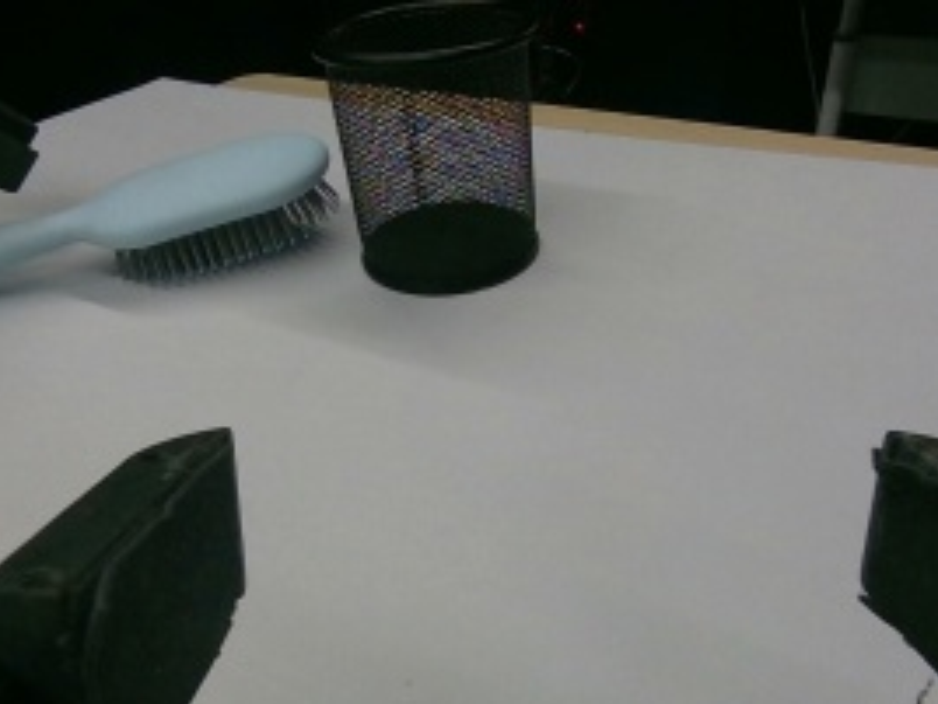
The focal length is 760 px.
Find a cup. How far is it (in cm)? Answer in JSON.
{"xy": [428, 61], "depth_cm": 26.5}
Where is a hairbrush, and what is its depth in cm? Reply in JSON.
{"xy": [225, 204], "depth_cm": 33.6}
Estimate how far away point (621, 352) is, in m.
0.286
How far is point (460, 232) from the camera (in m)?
0.312
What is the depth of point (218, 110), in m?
0.557
